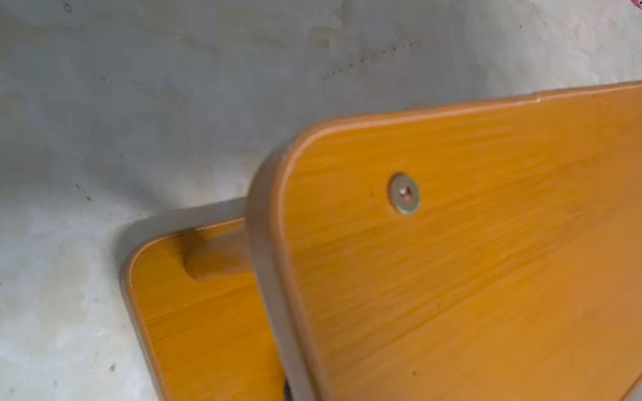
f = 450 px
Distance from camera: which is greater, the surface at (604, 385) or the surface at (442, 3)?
surface at (442, 3)

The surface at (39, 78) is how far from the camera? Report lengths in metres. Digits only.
0.204

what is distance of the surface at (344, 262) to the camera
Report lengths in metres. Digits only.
0.080

